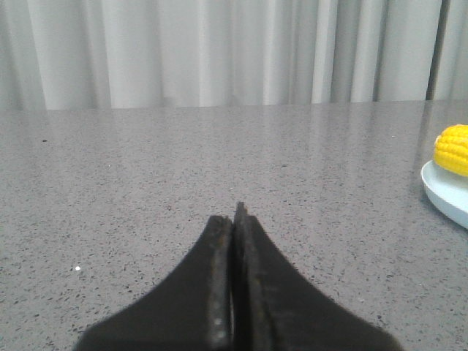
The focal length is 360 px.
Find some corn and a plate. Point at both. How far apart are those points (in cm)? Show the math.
Corn: at (450, 145), depth ≈ 35.4 cm
Plate: at (446, 186), depth ≈ 36.2 cm
Gap in the image plane ≈ 4.1 cm
Depth gap = 36.2 - 35.4 = 0.8 cm
Total distance = √(gap in the image plane² + depth gap²) = √(4.1² + 0.8²) = 4.2 cm
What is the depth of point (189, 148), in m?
0.494
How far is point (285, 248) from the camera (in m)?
0.274
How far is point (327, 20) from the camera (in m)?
0.692
